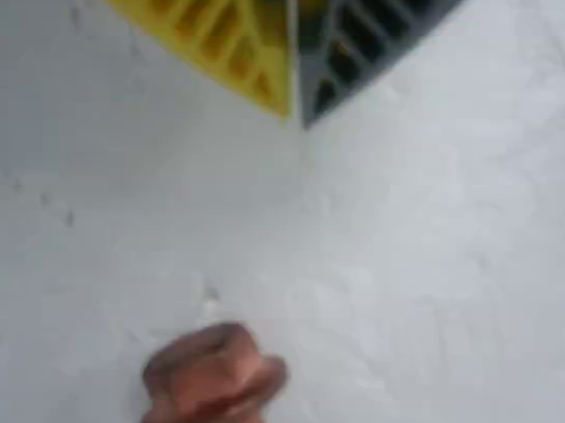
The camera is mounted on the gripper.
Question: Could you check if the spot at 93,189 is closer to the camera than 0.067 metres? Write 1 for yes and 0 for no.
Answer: 0

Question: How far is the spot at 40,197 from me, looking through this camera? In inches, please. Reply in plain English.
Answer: The spot at 40,197 lies at roughly 6.1 inches from the camera.

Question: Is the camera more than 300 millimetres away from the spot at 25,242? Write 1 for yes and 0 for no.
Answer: 0

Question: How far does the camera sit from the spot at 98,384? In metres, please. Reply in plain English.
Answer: Seen from the camera, the spot at 98,384 lies at a depth of 0.148 metres.

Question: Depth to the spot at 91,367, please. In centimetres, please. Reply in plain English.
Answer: The camera sees the spot at 91,367 at a depth of 14.9 centimetres.

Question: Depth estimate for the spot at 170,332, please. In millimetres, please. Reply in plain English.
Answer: Along the camera's viewing axis, the spot at 170,332 is 149 millimetres out.

